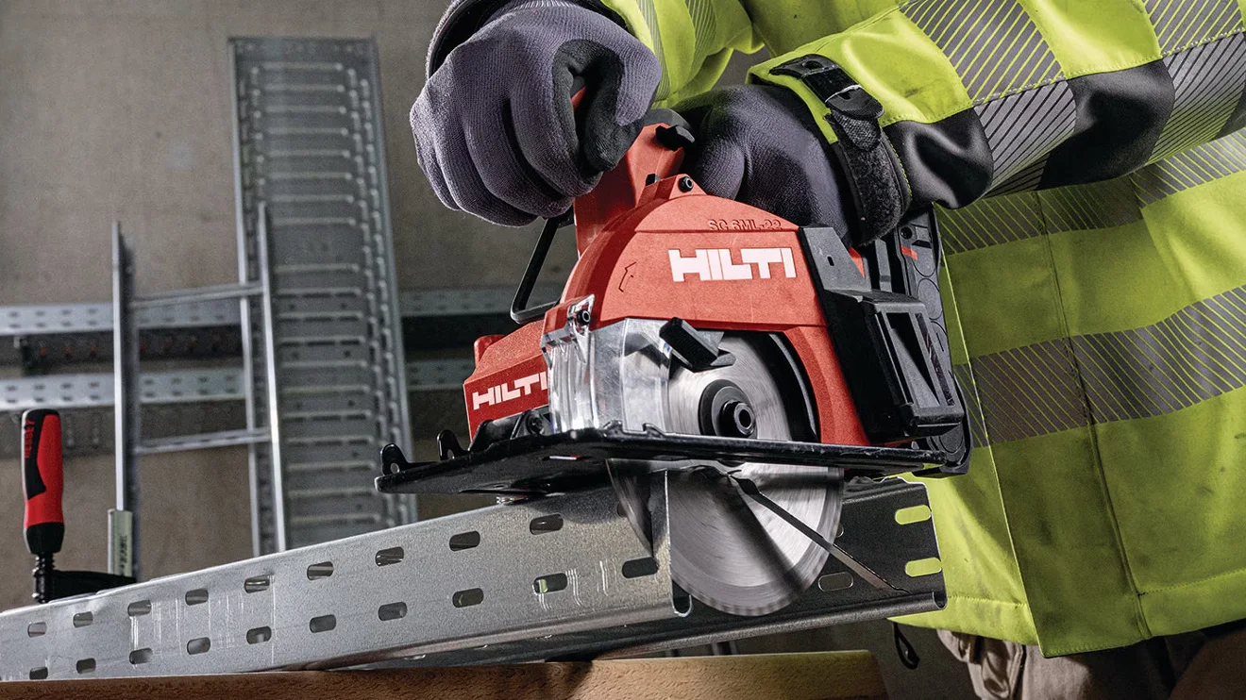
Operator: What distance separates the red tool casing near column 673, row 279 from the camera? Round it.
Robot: 83 centimeters
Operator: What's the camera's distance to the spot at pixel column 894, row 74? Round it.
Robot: 91 centimeters
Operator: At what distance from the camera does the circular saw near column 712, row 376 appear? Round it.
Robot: 83 centimeters
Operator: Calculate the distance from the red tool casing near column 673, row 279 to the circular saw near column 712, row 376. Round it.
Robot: 6 centimeters
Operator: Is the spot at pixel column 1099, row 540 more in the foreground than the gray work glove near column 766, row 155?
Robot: no
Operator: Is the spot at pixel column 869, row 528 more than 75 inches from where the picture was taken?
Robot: no
